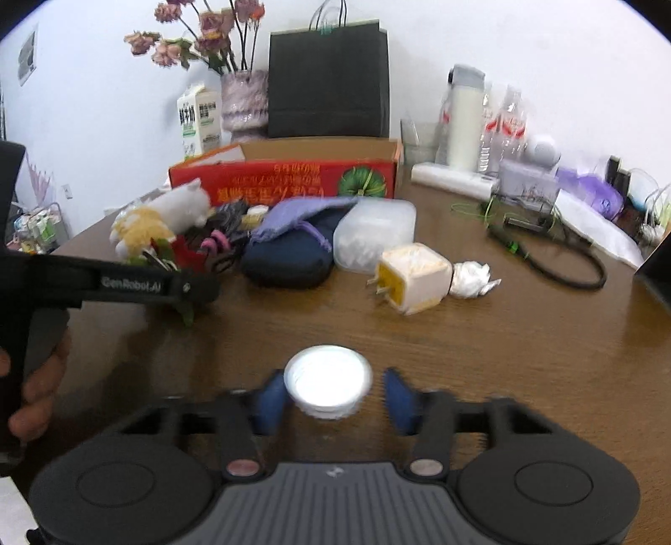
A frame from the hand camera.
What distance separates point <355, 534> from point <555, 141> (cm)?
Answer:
78.9
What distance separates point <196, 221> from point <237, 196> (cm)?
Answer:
11.2
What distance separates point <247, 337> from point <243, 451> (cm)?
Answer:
14.9
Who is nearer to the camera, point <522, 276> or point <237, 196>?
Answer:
point <522, 276>
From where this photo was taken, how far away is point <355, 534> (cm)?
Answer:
4.0
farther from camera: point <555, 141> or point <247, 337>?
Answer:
point <555, 141>
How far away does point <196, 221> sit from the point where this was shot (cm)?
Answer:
31.1
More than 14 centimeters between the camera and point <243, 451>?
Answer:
No.
